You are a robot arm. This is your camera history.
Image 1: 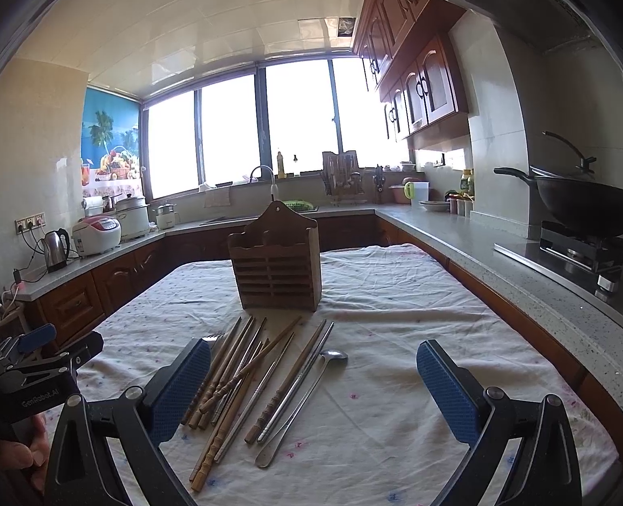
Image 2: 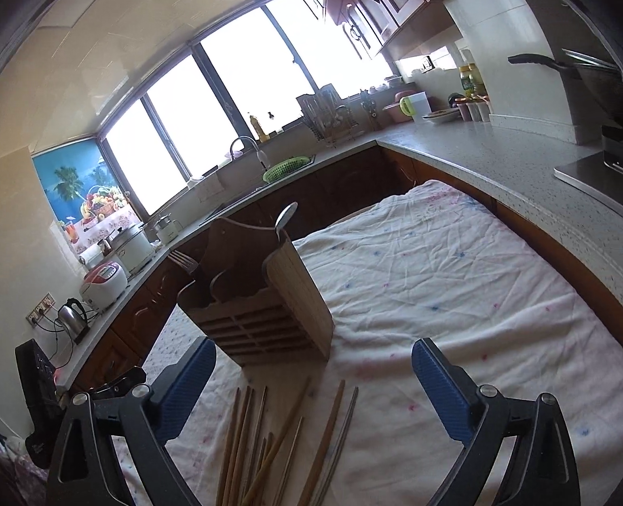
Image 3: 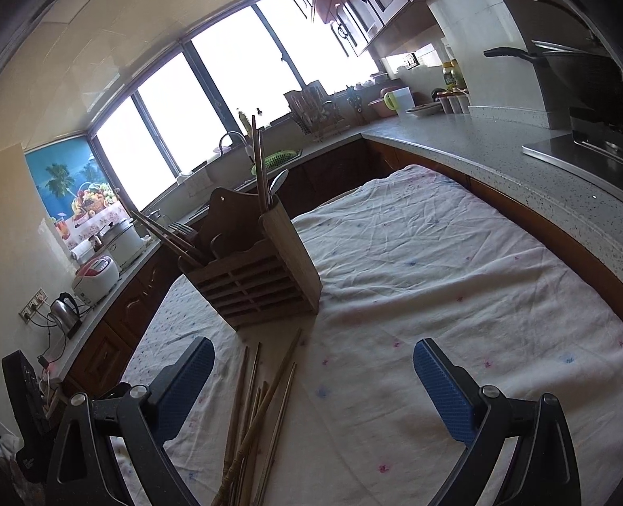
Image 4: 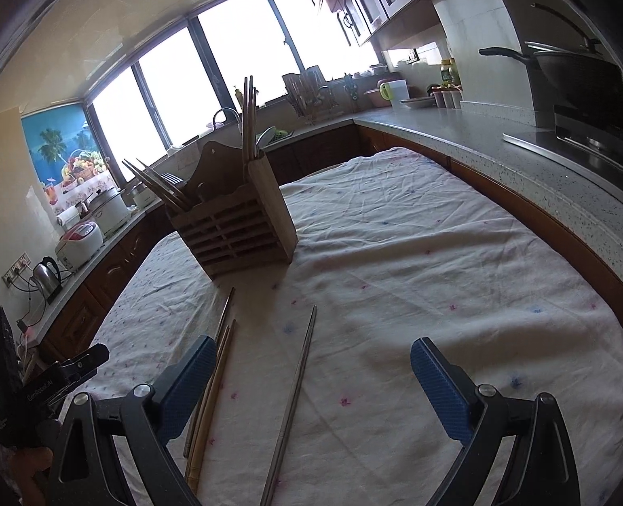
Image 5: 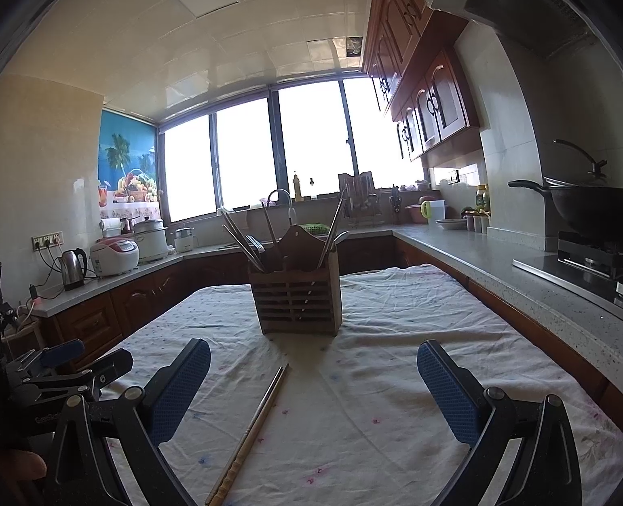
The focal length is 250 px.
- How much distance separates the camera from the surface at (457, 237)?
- 87.2 cm
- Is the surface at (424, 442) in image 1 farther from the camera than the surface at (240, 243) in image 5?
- No
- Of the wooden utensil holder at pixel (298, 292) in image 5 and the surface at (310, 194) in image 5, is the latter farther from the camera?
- Yes
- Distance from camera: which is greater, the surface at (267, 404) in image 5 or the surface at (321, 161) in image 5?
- The surface at (321, 161) in image 5
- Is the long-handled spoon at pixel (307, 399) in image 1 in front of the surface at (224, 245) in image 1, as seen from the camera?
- Yes
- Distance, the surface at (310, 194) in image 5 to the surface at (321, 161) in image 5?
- 33.3 cm
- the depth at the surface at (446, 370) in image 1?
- 7.5 cm
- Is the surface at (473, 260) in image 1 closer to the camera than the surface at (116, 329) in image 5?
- Yes
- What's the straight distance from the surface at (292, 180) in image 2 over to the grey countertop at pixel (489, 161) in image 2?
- 99.3 cm
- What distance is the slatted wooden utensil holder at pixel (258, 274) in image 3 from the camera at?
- 28.2 cm
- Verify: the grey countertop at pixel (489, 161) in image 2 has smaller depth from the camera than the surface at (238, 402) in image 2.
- No
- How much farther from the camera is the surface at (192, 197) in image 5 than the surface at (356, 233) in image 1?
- 83.3 cm
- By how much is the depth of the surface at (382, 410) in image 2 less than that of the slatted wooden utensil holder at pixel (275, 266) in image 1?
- 22.1 cm
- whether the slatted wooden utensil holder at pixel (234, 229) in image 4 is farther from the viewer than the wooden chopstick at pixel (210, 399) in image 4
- Yes
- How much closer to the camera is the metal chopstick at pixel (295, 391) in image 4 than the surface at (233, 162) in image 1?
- 194.9 cm
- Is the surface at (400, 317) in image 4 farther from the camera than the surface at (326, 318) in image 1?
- No
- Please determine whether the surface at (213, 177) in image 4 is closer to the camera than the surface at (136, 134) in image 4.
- Yes
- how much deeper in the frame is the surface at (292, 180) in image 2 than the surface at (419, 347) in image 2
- 114.0 cm
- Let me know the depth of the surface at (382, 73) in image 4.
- 145.8 cm
